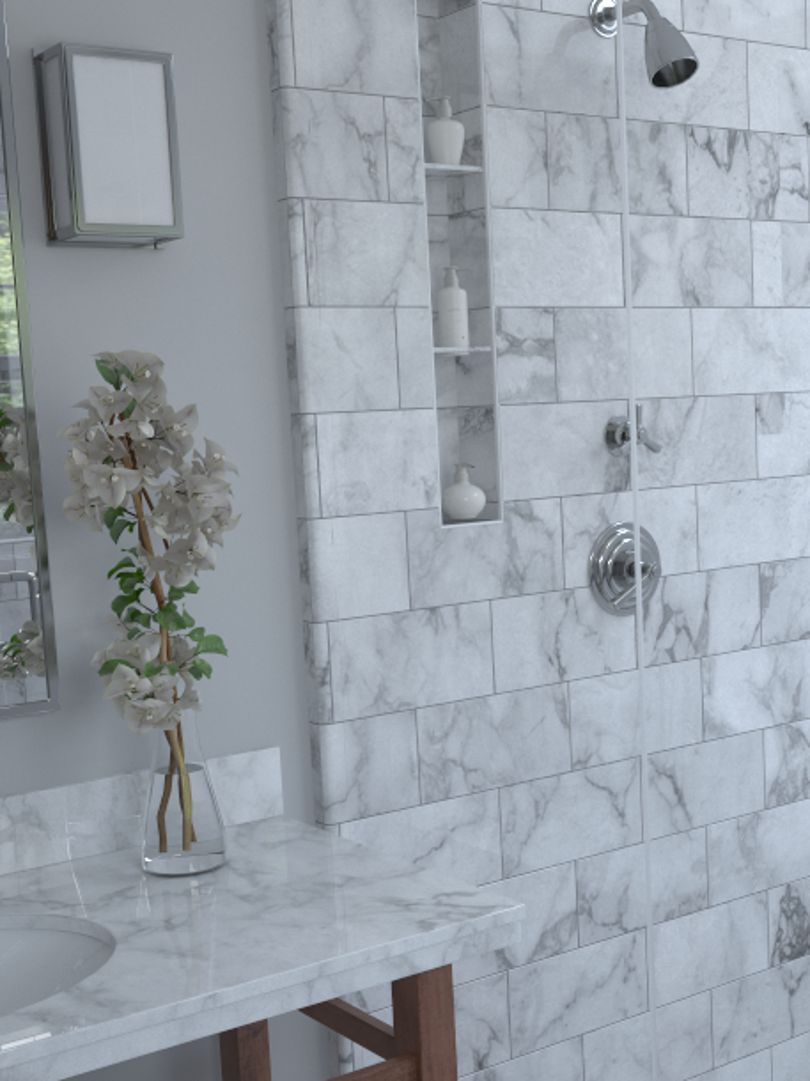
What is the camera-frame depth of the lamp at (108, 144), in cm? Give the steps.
Opposite edges: (102, 47), (116, 245)
True size across the view ≈ 27.7 cm
Size in pixels = sqrt((116 - 102)^2 + (245 - 47)^2) = 198 px
Focal length ≈ 1570 px
Depth = focal length * true size / size in pixels = 1570 * 27.7 / 198 = 219.6 cm
